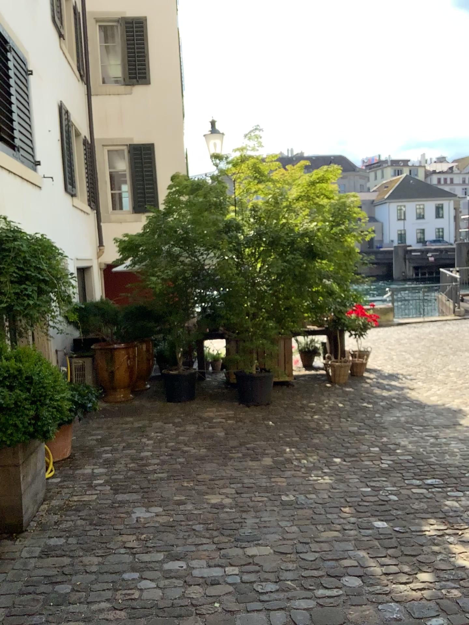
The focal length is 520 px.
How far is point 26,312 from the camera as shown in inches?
159

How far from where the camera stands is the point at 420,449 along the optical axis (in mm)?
4480

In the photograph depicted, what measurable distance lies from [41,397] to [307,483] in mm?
1969

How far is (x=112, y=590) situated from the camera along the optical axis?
2527 mm

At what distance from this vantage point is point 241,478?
3971 mm

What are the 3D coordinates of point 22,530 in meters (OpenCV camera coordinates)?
(-1.29, 1.33, 3.17)

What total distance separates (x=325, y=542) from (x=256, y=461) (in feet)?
4.68

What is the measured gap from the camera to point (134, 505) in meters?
3.50

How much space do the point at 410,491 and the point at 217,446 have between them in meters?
1.77

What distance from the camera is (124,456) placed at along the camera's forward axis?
4.53m

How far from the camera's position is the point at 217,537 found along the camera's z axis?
3045 mm

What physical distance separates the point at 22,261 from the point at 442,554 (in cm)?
359

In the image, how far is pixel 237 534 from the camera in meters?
3.07

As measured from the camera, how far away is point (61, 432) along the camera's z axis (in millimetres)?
4418

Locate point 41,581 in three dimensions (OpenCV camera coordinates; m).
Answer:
(-0.97, 1.35, 2.62)

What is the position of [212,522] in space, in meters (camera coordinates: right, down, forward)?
(-0.14, 1.31, 3.24)
